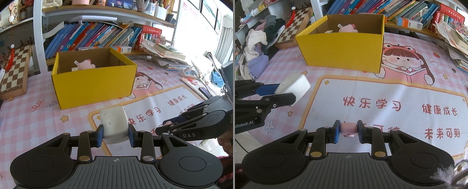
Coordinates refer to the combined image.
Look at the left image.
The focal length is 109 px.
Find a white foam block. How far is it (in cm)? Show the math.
Pixel: (114, 123)
Opposite edges: (111, 107), (118, 143)
Size in the image = √((118 − 111)² + (143 − 107)²) = 37 px
Actual size ≈ 5.5 cm
Depth = focal length × actual size ÷ size in the image = 109 × 5.5 ÷ 37 = 16.2 cm
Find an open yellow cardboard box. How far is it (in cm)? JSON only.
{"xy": [93, 82], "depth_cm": 28.4}
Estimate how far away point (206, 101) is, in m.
0.17
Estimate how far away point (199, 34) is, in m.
1.11
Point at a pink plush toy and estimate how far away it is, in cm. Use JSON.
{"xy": [86, 64], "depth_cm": 38.0}
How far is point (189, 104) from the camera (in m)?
0.39
